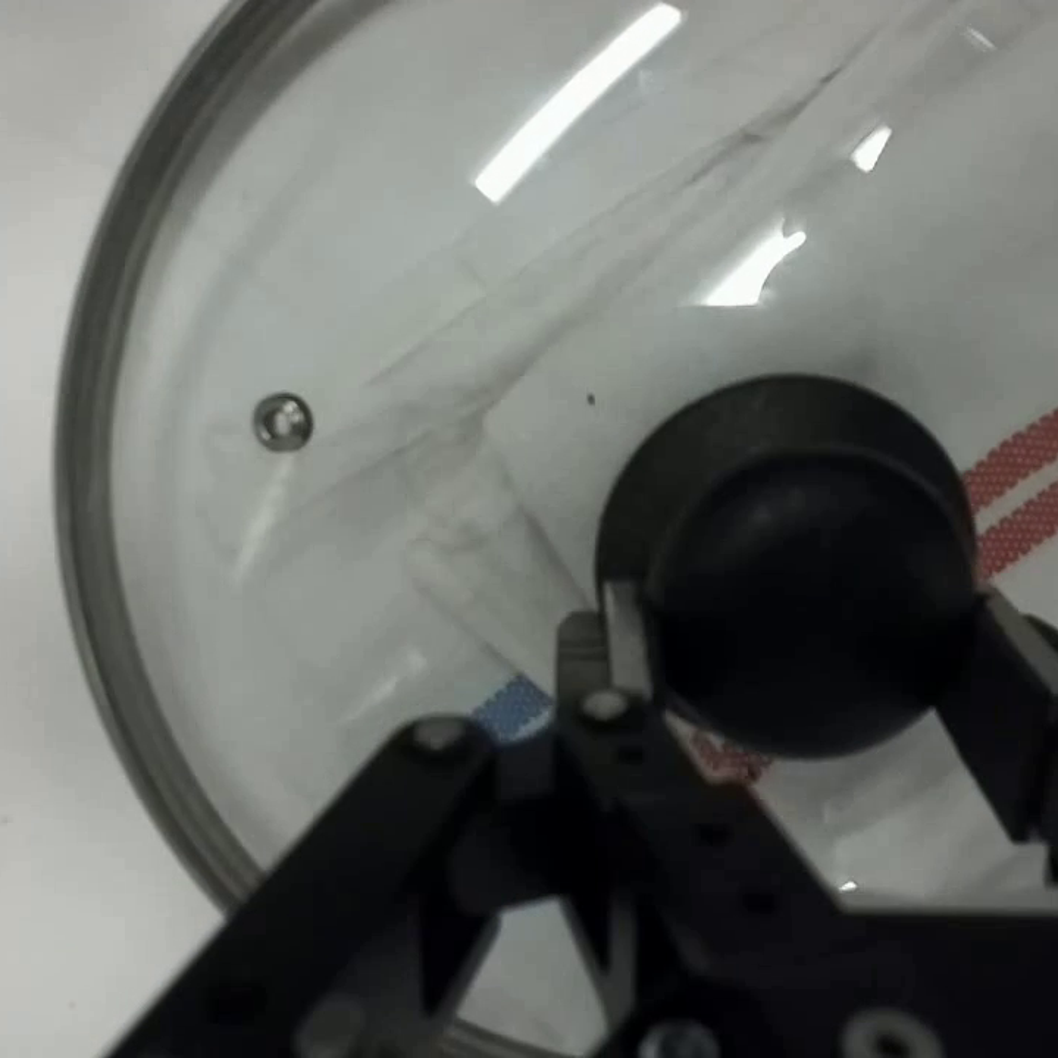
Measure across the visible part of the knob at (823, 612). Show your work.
True span ≈ 6.2 cm
Edge pixels: (706, 396), (891, 735)
Span in the image = √((891 - 706)² + (735 - 396)²) = 386 px
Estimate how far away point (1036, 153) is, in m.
0.207
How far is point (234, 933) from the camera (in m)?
0.090
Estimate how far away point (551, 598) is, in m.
0.217
